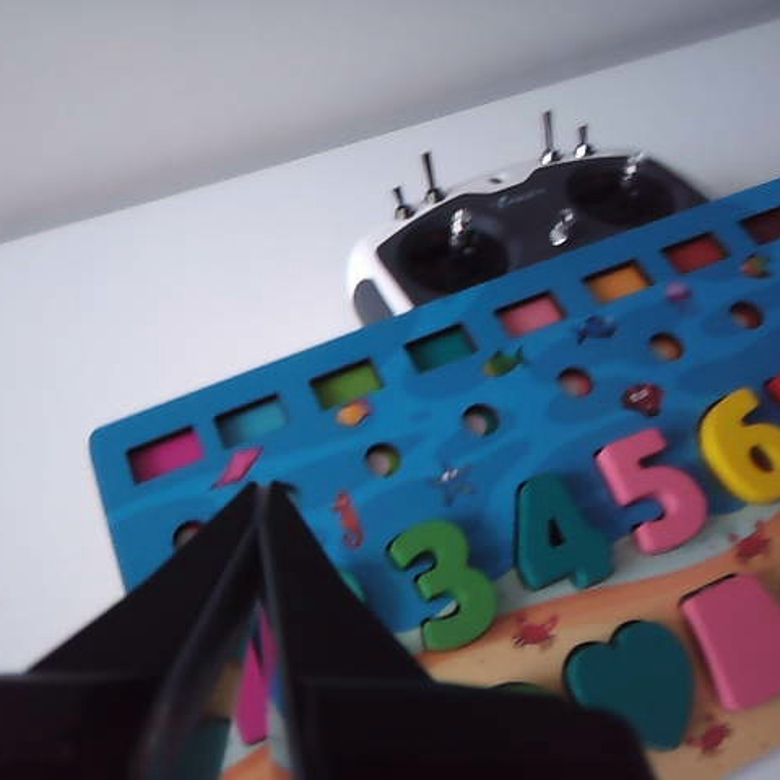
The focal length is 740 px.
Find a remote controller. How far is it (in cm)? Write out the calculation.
Location: (507, 228)
Edge pixels: (352, 255), (634, 153)
Size in the image = √((634 − 352)² + (255 − 153)²) = 300 px
Physical size ≈ 13.9 cm
Depth = focal length × physical size ÷ size in the image = 740 × 13.9 ÷ 300 = 34.3 cm
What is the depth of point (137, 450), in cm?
26.5
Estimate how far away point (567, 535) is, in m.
0.225
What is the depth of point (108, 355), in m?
0.394
